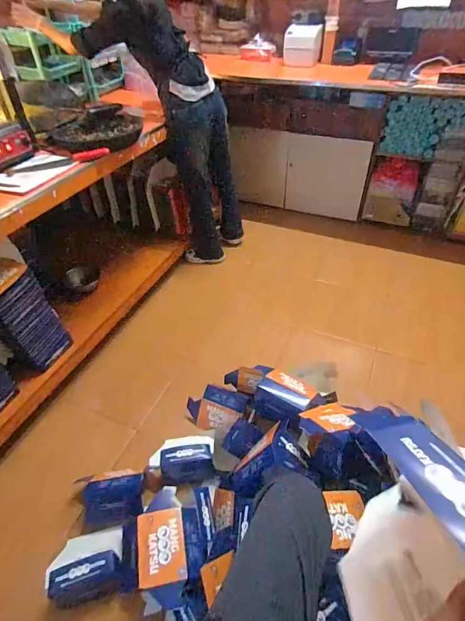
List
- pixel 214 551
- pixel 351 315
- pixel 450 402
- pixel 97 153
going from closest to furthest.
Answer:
pixel 214 551 < pixel 97 153 < pixel 450 402 < pixel 351 315

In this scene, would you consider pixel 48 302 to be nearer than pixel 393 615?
No

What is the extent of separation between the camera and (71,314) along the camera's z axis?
1540 millimetres

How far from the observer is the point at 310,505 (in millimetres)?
627

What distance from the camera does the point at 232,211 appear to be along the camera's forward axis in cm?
209.6

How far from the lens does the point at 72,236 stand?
1579mm

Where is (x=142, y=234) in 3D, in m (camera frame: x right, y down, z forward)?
(-0.526, -0.442, 2.101)

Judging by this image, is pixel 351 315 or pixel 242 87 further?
pixel 242 87

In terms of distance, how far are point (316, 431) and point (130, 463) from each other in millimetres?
835

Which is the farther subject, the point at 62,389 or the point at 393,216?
the point at 393,216

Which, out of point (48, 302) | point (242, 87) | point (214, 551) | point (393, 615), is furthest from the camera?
point (242, 87)

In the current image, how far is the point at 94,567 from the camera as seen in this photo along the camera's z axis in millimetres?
1027

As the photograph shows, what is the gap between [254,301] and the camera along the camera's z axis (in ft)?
6.58

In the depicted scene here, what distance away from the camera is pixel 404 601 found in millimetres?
379

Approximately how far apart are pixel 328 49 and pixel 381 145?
0.60 meters

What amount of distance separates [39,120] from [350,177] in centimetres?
178.2

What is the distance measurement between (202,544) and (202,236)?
155.2 centimetres

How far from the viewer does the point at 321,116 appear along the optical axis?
7.206 ft

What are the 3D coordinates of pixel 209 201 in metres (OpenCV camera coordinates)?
(-0.127, -0.606, 1.990)

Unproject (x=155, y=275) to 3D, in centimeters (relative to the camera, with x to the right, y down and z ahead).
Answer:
(-41.3, -18.5, 191.5)

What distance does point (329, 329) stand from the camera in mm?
1880

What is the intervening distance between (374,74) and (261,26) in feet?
2.92

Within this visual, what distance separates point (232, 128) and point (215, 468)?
201.3cm
